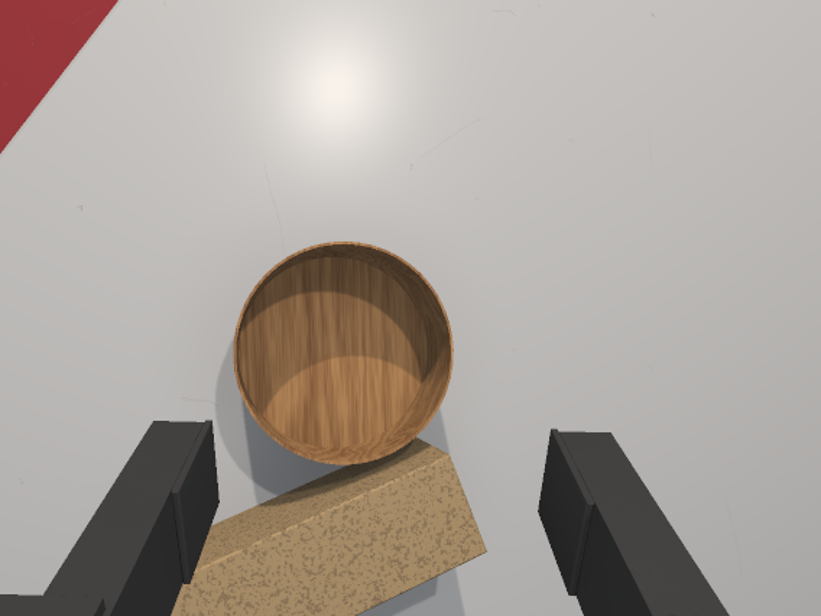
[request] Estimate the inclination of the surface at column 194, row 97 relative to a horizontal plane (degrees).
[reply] 0 deg
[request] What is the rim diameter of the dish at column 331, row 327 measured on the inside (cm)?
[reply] 8.6cm
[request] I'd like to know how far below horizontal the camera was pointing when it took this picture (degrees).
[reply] 74 deg
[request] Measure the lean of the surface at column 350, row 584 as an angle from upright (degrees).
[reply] 90 deg
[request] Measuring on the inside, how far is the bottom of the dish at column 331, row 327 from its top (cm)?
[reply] 3.1cm
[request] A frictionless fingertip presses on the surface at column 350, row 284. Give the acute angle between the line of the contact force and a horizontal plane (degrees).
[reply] 90 deg
